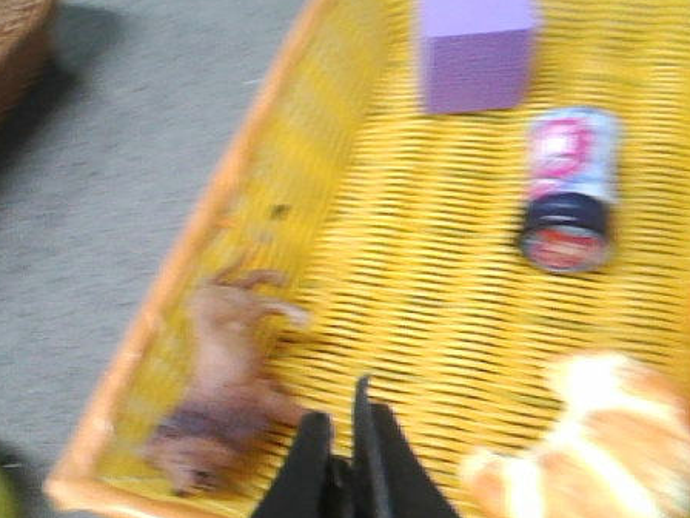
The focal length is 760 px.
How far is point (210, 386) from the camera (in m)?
0.32
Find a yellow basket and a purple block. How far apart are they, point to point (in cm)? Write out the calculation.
Yellow basket: at (385, 204), depth ≈ 43.7 cm
Purple block: at (478, 19), depth ≈ 42.2 cm
Offset in the image plane ≈ 11.3 cm
Depth offset = 43.7 - 42.2 = 1.5 cm
Total distance = √(offset in the image plane² + depth offset²) = √(11.3² + 1.5²) = 11.4 cm
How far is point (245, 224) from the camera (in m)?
0.38
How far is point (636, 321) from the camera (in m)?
0.38
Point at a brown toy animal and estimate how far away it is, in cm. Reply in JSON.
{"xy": [231, 404], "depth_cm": 31.2}
